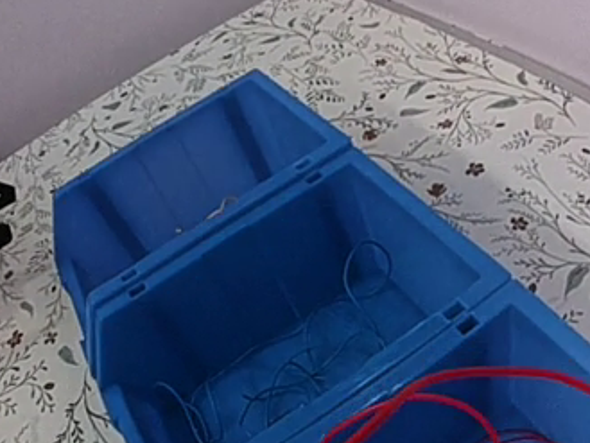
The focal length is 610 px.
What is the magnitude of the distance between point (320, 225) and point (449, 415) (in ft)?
0.513

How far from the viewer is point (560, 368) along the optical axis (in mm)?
274

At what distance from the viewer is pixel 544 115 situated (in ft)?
1.750

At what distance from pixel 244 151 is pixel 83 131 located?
337 mm

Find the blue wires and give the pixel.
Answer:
(282, 399)

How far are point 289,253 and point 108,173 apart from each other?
17.5 centimetres

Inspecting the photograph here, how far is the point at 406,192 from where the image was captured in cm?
36.3

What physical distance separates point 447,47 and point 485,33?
5.7 cm

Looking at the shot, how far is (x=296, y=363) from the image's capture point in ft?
1.395

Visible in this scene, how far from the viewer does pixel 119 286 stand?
37.5 cm

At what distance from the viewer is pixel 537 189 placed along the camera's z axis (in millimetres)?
478

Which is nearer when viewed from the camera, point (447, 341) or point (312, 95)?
point (447, 341)

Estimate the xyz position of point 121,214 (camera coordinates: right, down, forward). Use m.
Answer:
(-0.149, -0.006, 0.510)

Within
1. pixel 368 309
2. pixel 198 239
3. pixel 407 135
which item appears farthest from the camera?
pixel 407 135

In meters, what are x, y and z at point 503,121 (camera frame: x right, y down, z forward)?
(0.195, -0.093, 0.545)

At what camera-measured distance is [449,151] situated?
0.538 m

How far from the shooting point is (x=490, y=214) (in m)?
0.477

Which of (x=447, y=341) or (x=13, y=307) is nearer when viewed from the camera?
(x=447, y=341)

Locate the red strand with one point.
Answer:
(515,377)
